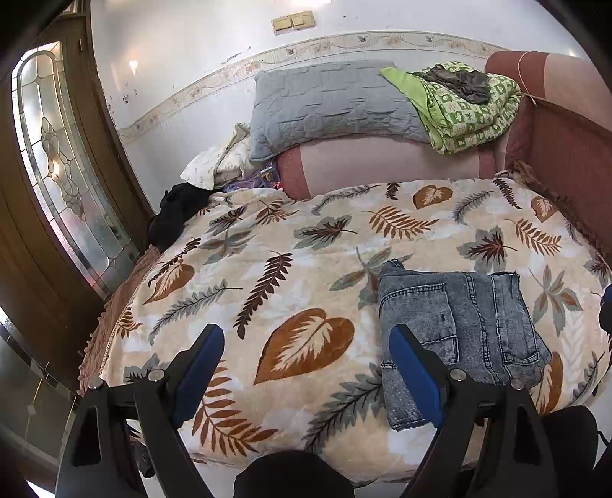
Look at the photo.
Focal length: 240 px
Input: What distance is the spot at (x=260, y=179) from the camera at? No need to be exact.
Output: The depth is 78 cm.
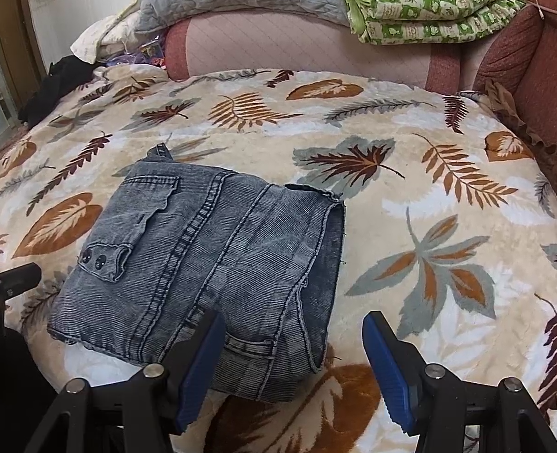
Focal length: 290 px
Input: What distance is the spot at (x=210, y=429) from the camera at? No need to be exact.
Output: The depth is 18 cm.
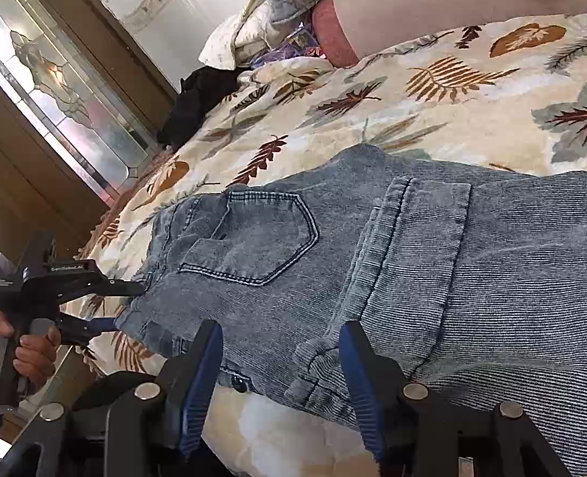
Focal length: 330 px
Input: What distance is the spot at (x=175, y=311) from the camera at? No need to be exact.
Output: The depth is 27 cm.
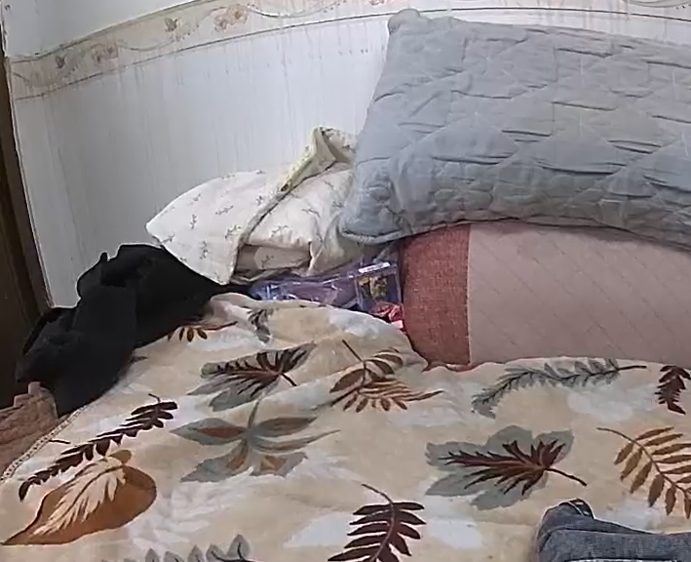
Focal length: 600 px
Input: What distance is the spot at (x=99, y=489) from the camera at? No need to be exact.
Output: The depth is 51 cm.
